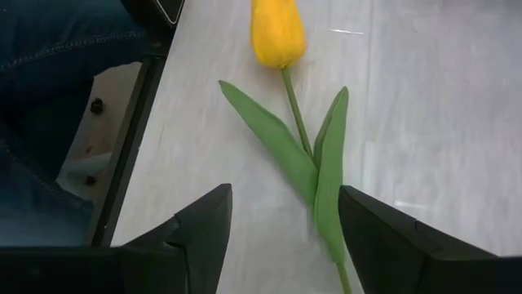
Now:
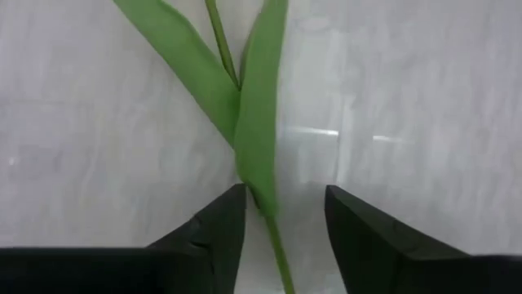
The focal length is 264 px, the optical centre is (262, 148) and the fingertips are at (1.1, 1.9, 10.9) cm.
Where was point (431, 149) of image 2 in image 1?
[461, 216]
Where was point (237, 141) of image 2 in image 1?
[317, 207]
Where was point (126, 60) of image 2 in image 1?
[234, 146]
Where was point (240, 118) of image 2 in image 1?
[318, 189]
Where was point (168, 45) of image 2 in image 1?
[270, 138]
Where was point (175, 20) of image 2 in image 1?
[276, 123]
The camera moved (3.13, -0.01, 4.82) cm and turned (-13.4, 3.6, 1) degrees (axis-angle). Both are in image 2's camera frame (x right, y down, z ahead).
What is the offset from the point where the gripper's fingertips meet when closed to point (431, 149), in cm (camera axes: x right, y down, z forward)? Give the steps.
In image 1: (461, 216)
Lens distortion: small
With the camera's turn undone = (461, 216) rotated by (13.4, -3.6, -1) degrees = (431, 148)
Parallax in y = 148 - 149 = -1 px, too small to triangulate
Estimated depth ≈ 11.3 cm
Right of the camera = (x - centre x) * depth / focal length = (431 - 262) * 11.3 / 264 = 7.2 cm
Down from the camera = (y - centre y) * depth / focal length = (149 - 148) * 11.3 / 264 = 0.0 cm
Offset = (right, down, depth) - fingertips = (7.2, 0.0, 11.3) - (1.1, 1.9, 10.9) = (6.1, -1.9, 0.4) cm
Between the fingers? no
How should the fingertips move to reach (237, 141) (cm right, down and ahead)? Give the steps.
In image 1: (317, 207)
Lens distortion: small
With the camera's turn undone = (317, 207) rotated by (13.4, -3.6, -1) degrees = (299, 143)
Parallax in x = 299 - 237 = 62 px
Pixels from centre = 299 - 262 = 37 px
Depth = (focal length * move right - pixels from centre * move ahead) / parallax = (264 * 3.13 - 37 * 4.82) / 62 = (826.32 - 178.34) / 62 = 647.98 / 62 = 10.5 cm
Right of the camera = (x - centre x) * depth / focal length = (237 - 262) * 10.5 / 264 = -1.0 cm
Down from the camera = (y - centre y) * depth / focal length = (141 - 148) * 10.5 / 264 = -0.3 cm
Offset = (right, down, depth) - fingertips = (-1.0, -0.3, 10.5) - (1.1, 1.9, 10.9) = (-2.1, -2.2, -0.4) cm
Between the fingers? no
